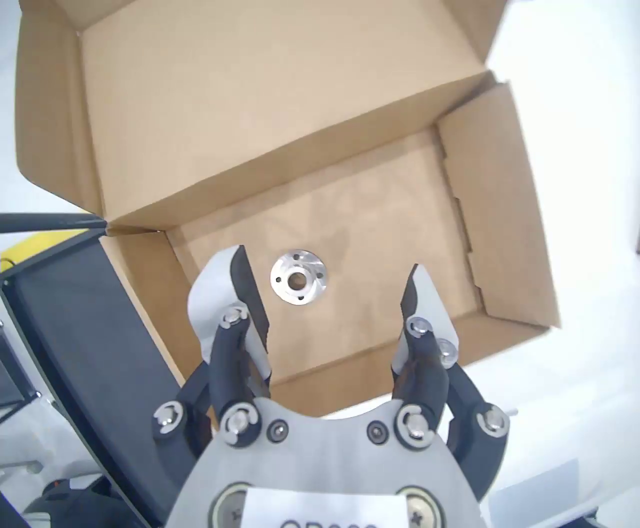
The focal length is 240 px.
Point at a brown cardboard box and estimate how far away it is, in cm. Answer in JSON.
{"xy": [379, 220], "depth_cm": 23.9}
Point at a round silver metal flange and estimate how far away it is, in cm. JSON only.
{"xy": [299, 277], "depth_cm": 24.9}
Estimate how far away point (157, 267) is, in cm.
21.0
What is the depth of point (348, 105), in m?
0.162
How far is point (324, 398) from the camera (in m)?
0.227
